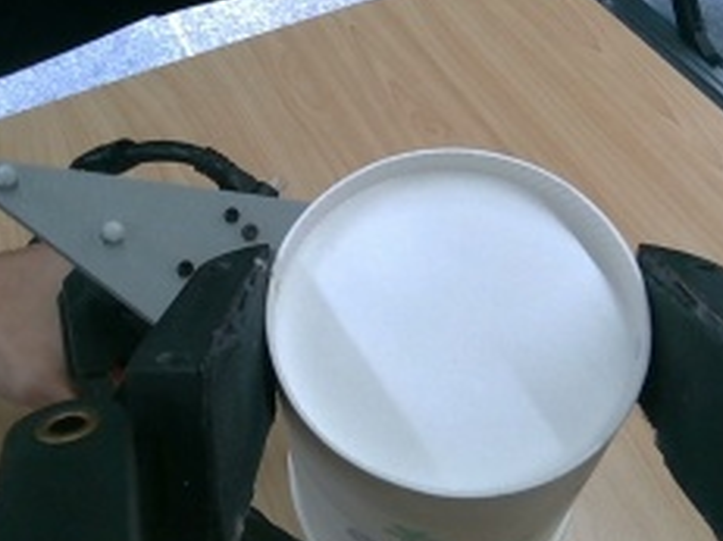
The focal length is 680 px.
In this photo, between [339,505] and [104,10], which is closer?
[339,505]

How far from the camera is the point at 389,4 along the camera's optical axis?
0.58 meters

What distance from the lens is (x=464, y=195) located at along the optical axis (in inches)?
4.18

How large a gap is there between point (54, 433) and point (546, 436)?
55mm

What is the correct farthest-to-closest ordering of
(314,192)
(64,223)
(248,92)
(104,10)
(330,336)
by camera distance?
(104,10) > (248,92) > (314,192) > (64,223) > (330,336)

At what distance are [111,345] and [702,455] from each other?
0.19 metres

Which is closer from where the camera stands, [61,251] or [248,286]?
[248,286]

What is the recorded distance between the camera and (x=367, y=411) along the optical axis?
85mm

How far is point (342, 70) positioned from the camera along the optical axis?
534mm

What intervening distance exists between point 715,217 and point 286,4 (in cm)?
133.5

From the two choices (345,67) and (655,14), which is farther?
(655,14)

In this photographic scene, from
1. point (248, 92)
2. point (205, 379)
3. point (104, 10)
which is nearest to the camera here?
point (205, 379)

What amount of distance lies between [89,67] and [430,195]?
1559mm

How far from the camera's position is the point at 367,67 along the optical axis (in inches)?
21.10

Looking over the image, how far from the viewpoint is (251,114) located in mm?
513

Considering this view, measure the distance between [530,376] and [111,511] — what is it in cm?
5.2

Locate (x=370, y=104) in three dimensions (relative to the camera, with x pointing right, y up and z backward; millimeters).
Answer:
(8, 125, -512)

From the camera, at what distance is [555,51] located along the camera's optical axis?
0.53 m

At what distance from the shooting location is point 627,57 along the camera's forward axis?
527 millimetres

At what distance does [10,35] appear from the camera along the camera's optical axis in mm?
1218

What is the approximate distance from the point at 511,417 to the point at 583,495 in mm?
294

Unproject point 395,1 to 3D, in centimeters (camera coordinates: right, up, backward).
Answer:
(3.0, 23.2, -58.0)

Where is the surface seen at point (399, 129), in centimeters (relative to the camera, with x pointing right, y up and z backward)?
(2.8, 10.3, -49.5)
